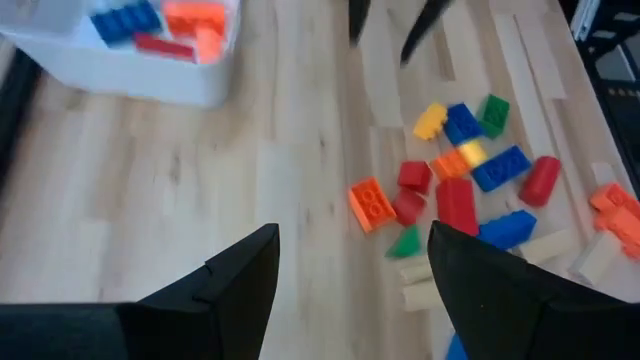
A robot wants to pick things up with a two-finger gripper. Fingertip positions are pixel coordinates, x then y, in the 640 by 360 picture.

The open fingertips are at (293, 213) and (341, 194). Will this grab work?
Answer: No

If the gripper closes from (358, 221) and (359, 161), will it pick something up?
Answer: No

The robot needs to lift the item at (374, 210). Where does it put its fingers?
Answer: [[346, 182], [380, 237]]

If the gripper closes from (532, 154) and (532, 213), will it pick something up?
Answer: Yes

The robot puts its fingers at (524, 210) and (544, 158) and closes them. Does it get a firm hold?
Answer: Yes

